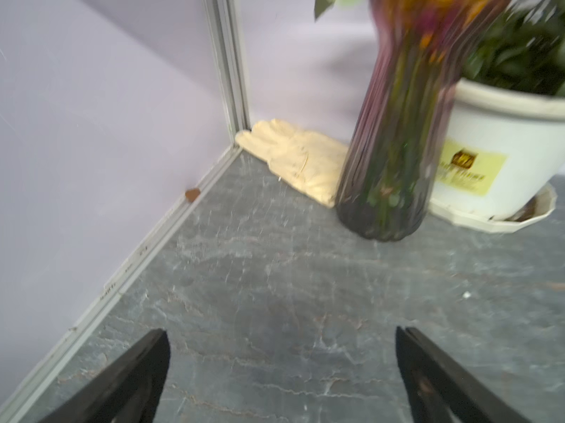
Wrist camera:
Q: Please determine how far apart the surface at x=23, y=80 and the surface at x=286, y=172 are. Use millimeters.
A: 283 mm
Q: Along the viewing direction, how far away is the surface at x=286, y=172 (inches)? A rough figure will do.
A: 14 in
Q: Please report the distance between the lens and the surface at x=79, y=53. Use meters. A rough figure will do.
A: 0.22 m
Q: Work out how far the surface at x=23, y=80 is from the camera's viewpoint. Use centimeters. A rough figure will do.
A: 19 cm
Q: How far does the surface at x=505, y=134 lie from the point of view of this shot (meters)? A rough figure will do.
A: 0.22 m
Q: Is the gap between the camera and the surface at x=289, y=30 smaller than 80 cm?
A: yes
